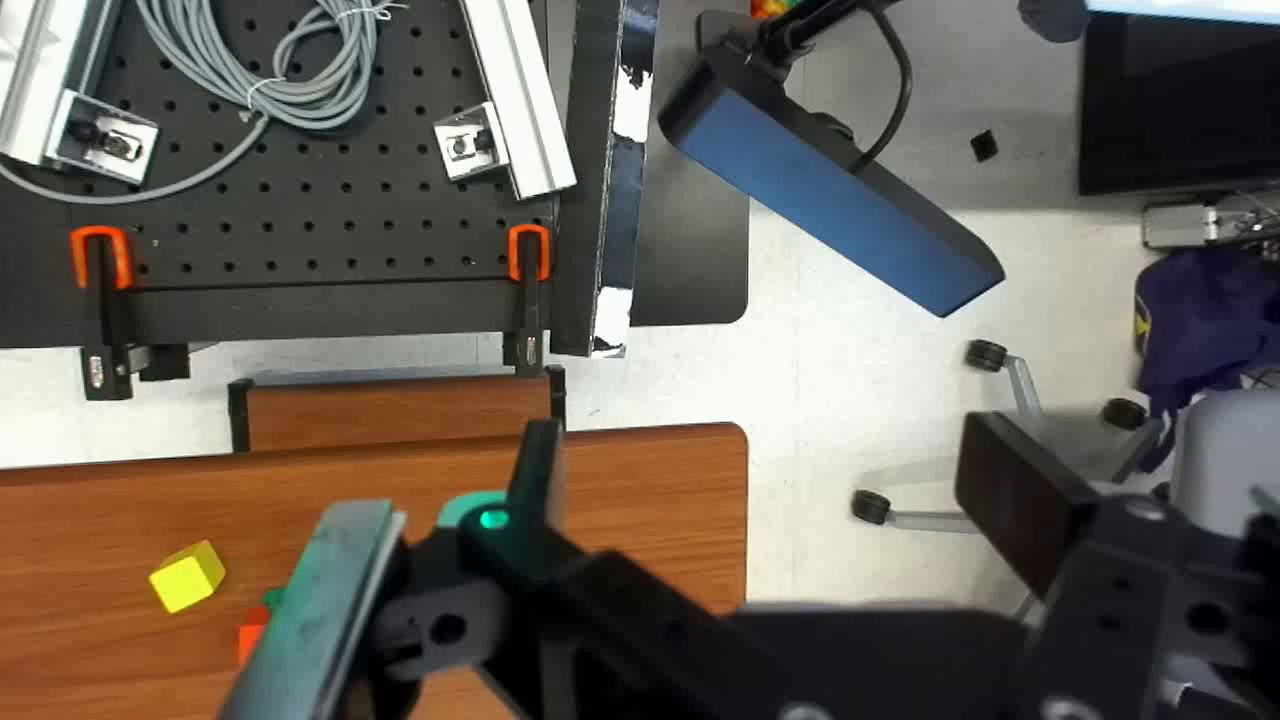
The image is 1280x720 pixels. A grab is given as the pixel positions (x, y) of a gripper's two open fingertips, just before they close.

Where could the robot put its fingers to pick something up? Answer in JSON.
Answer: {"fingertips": [[146, 586], [245, 543]]}

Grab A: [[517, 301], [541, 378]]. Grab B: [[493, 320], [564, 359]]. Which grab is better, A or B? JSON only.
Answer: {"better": "B", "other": "finger_hits_object"}

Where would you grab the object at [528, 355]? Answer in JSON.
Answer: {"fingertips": [[501, 299], [550, 299]]}

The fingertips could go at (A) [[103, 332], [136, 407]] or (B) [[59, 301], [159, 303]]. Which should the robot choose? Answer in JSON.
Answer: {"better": "B", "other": "finger_hits_object"}

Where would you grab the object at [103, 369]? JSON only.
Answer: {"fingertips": [[78, 314], [143, 312]]}

